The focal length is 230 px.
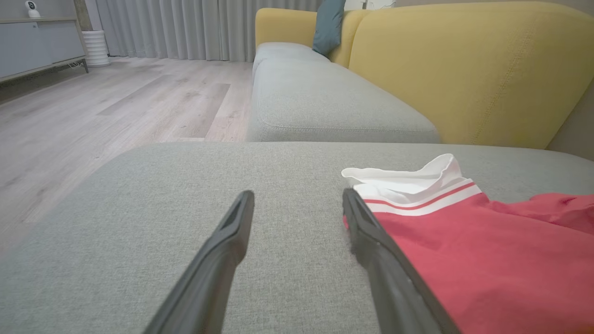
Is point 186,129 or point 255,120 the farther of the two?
point 186,129

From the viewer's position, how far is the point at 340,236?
0.762 feet

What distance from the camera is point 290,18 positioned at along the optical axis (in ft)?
7.940

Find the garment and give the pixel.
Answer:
(487, 251)

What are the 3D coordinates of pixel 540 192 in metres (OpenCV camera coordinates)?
(0.364, 0.023, 0.321)

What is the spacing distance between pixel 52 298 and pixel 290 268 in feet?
0.639

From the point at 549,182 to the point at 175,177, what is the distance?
584 mm

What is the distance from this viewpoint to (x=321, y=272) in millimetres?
200

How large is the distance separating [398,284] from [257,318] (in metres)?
0.143

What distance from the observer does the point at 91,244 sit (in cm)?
21.3

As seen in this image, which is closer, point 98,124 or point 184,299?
point 184,299

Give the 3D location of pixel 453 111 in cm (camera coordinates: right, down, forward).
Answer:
(47.2, -20.1, 67.4)

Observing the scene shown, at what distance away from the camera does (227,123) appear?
1.403 meters

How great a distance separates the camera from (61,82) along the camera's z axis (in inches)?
75.41

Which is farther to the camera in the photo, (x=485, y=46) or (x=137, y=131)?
(x=137, y=131)

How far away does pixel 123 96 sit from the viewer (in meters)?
1.696

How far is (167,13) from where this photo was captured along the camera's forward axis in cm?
292.7

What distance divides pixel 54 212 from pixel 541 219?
0.535 m
